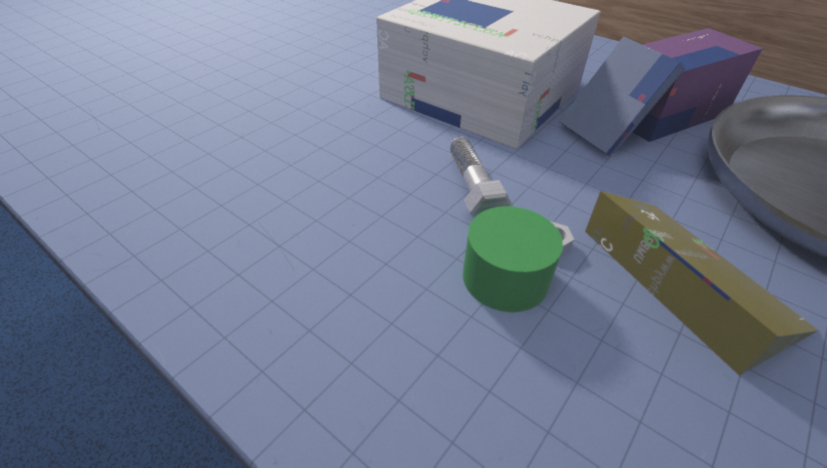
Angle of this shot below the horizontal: 44 deg
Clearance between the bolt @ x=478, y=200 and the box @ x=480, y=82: 3 cm
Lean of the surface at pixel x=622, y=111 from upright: 37 deg
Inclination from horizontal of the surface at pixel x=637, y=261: 90 deg
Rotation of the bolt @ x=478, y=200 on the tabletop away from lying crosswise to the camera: 78 deg
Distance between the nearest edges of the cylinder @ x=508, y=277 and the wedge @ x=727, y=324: 4 cm
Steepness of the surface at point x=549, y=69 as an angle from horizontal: 90 deg
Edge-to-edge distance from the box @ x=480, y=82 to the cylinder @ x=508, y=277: 11 cm
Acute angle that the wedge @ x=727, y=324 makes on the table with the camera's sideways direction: 65 deg
